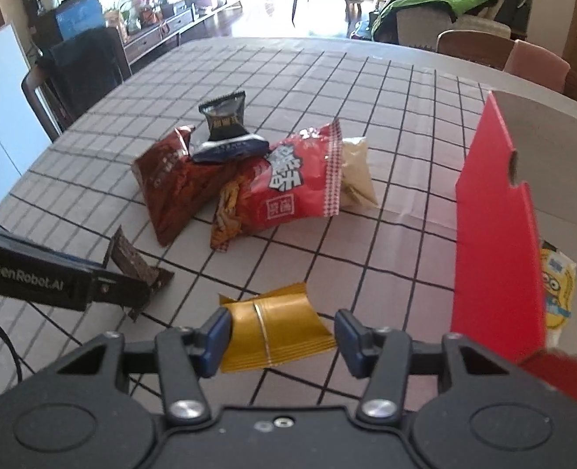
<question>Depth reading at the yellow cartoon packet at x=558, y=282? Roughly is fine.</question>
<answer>About 18 cm.</answer>
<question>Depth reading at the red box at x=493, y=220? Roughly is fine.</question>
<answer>About 17 cm.</answer>
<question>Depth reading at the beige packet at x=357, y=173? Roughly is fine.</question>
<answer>About 26 cm.</answer>
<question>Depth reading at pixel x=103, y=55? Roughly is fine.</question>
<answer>About 94 cm.</answer>
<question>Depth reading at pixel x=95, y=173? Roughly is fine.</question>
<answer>About 34 cm.</answer>
